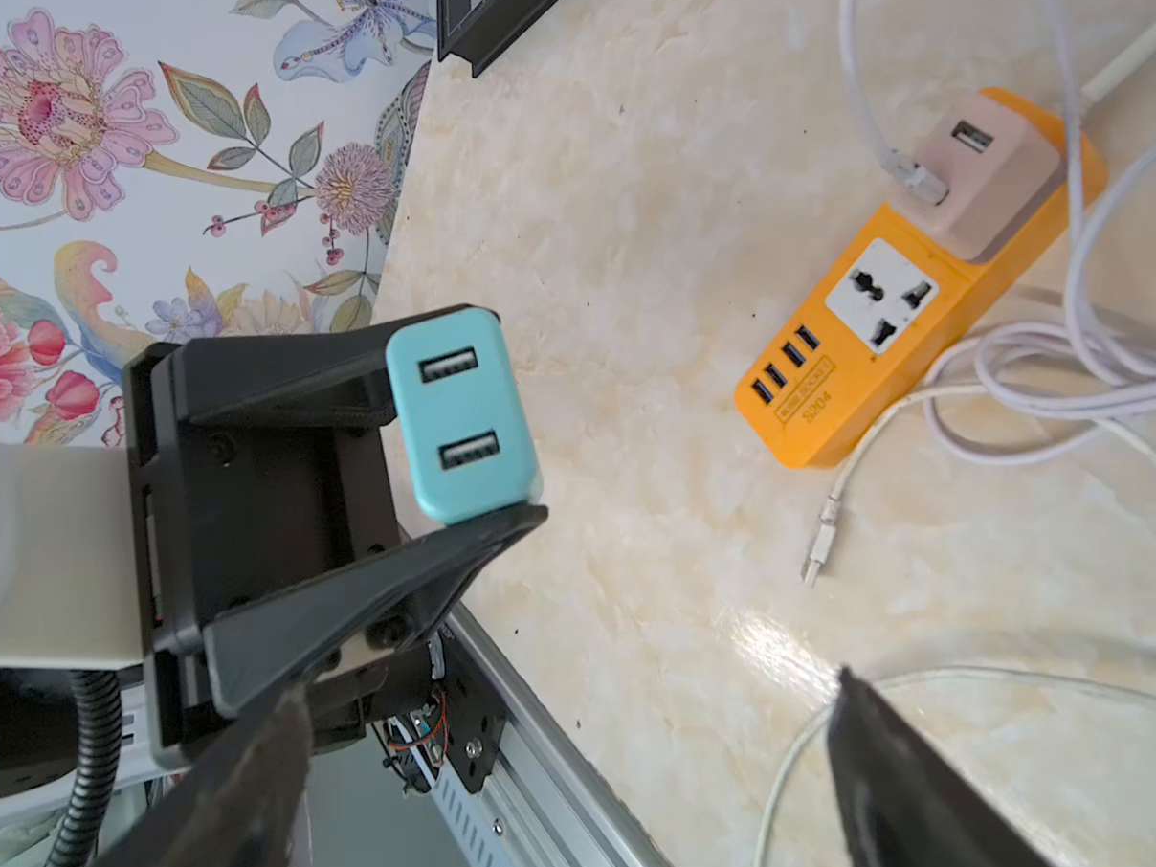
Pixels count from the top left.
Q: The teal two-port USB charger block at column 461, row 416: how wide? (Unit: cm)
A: 2.4 cm
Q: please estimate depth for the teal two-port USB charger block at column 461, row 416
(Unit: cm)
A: 12.6 cm
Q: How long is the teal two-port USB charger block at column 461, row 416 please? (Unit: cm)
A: 3.9 cm
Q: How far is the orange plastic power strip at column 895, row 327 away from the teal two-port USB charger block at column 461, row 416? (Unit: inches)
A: 8.0 in
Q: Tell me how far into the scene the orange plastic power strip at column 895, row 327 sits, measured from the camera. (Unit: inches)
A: 10.2 in
